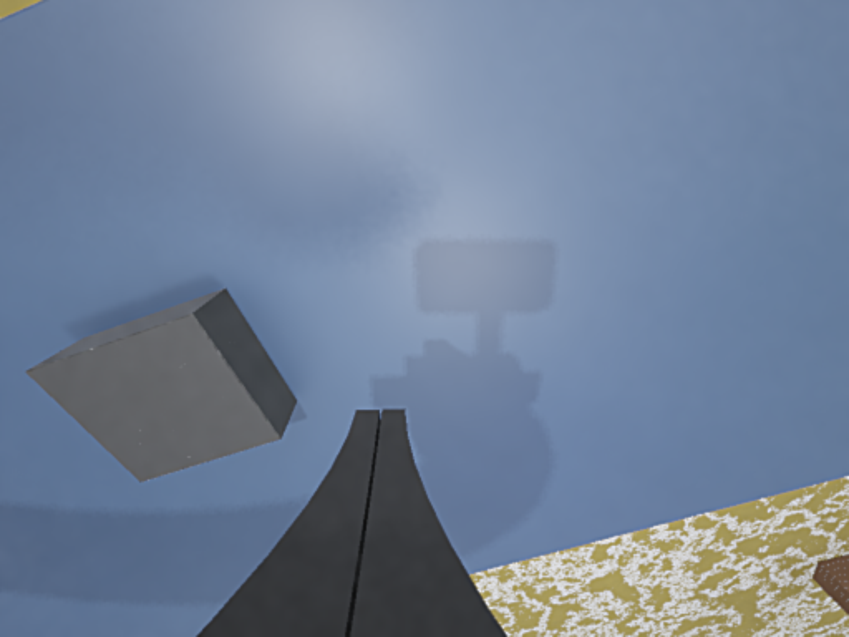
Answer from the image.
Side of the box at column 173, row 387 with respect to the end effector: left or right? left
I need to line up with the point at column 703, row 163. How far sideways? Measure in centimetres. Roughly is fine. right: 18 centimetres
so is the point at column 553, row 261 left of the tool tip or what no
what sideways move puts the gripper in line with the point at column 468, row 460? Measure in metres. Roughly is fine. right: 0.06 metres
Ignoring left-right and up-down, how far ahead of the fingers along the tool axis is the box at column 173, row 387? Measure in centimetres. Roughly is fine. 9 centimetres
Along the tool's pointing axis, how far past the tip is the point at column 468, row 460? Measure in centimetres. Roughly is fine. 13 centimetres
